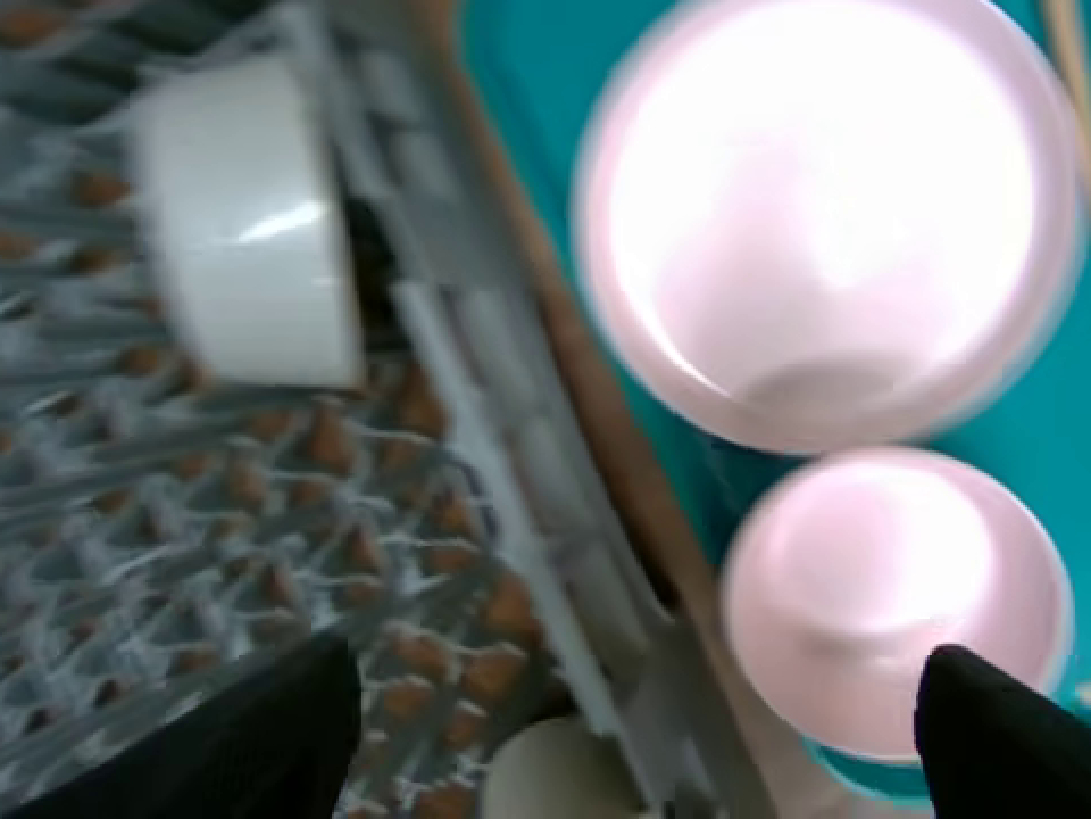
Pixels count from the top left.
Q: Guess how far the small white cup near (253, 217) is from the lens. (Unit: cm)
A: Looks like 20.9 cm.
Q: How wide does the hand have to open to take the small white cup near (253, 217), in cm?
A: About 5.6 cm across.
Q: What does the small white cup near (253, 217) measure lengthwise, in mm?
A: I make the small white cup near (253, 217) about 98 mm.
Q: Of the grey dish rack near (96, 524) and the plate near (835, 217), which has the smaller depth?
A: Going with the plate.
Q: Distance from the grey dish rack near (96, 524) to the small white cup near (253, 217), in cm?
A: approx 25.4 cm
